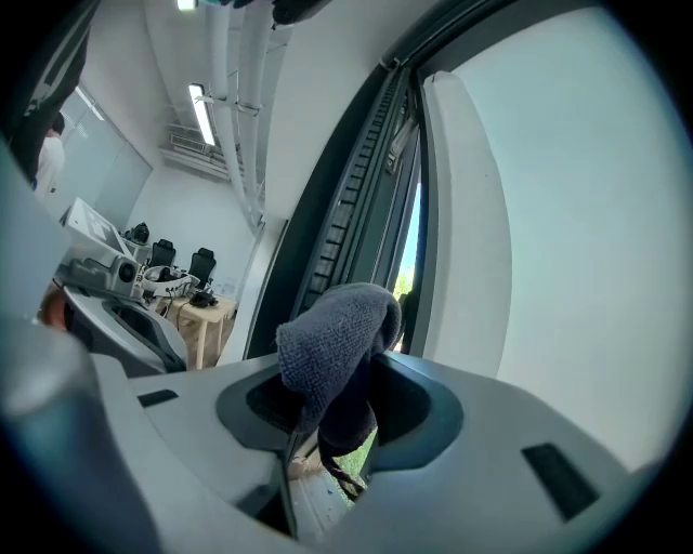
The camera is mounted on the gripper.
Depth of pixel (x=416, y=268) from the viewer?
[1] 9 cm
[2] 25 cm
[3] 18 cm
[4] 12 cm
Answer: [3] 18 cm
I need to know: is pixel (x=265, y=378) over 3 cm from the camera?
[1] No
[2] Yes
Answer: [2] Yes
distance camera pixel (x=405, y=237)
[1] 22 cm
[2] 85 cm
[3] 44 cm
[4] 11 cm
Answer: [1] 22 cm
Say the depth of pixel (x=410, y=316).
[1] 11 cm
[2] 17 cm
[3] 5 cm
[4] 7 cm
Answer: [2] 17 cm
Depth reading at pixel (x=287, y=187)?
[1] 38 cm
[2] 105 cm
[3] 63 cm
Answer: [2] 105 cm
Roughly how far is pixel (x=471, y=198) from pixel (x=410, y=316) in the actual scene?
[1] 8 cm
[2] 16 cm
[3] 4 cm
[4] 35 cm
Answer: [2] 16 cm
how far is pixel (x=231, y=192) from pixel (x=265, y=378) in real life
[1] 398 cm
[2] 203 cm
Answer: [1] 398 cm
